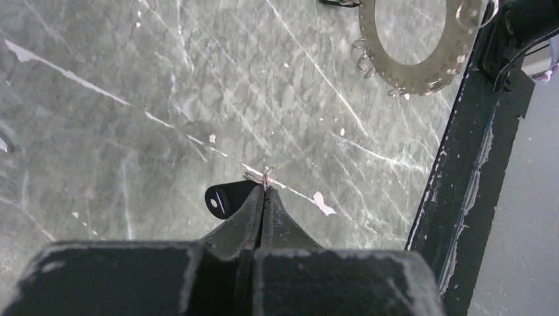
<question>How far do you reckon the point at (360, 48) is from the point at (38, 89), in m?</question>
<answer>0.319 metres.</answer>
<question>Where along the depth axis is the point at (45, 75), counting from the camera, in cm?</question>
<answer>23.0 centimetres.</answer>
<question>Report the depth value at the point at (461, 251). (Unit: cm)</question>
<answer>35.8 centimetres.</answer>
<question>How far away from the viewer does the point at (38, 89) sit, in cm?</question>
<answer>22.8 centimetres.</answer>
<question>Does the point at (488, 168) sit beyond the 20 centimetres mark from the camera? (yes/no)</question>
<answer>Yes.</answer>
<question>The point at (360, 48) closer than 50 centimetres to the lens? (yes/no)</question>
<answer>Yes.</answer>
